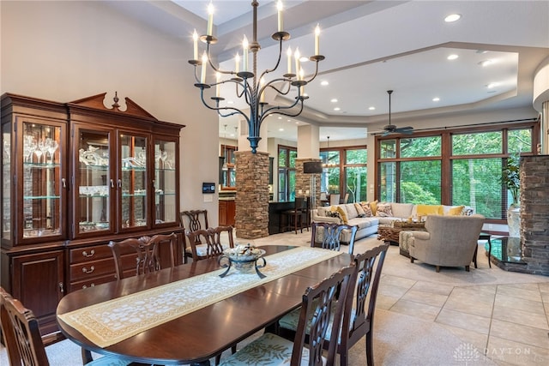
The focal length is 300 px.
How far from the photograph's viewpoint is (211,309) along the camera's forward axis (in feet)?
5.03

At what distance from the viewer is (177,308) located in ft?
5.03

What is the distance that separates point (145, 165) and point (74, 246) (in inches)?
39.7

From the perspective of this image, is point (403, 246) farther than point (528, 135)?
No

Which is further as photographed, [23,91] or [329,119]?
[329,119]

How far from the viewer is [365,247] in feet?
21.6

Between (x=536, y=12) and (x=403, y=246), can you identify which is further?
(x=403, y=246)

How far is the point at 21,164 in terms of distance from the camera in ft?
7.90

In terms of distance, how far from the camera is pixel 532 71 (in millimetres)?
5094

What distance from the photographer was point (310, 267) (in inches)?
91.6

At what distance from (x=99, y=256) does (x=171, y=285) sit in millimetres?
1308

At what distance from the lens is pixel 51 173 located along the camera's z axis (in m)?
2.63

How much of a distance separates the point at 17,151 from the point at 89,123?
58cm

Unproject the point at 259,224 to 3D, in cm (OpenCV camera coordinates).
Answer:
(-36, 99, 730)

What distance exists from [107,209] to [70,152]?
61 centimetres

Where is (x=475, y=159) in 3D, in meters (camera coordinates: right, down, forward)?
(5.63, -0.65, 8.52)

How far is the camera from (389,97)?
7.32m

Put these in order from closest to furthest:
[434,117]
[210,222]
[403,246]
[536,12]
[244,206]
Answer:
[536,12], [210,222], [403,246], [244,206], [434,117]

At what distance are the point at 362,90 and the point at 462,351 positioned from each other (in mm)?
5688

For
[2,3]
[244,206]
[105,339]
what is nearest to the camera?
[105,339]

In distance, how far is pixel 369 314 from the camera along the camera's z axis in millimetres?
2201

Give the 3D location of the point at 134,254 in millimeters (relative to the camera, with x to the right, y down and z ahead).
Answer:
(-1401, 711, 3039)

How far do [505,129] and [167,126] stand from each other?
8732 millimetres
